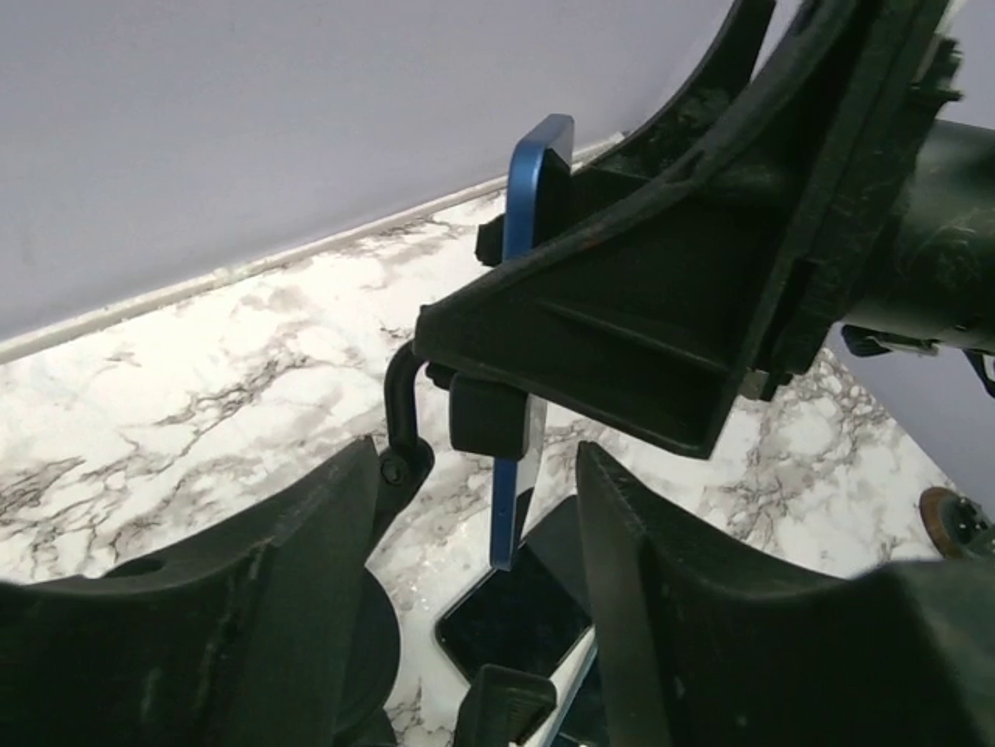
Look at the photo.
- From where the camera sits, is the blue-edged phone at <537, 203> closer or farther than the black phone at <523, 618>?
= closer
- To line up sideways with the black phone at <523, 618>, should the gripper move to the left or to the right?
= right
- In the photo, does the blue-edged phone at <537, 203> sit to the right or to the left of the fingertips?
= right
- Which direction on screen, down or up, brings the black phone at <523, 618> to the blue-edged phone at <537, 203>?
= up
